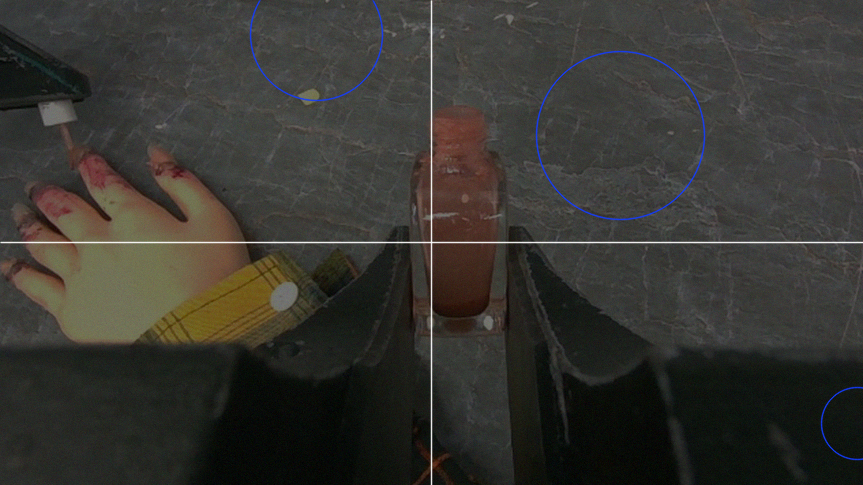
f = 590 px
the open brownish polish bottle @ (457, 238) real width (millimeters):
19
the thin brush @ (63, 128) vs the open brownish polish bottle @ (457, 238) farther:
thin brush
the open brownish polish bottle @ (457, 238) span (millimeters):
48
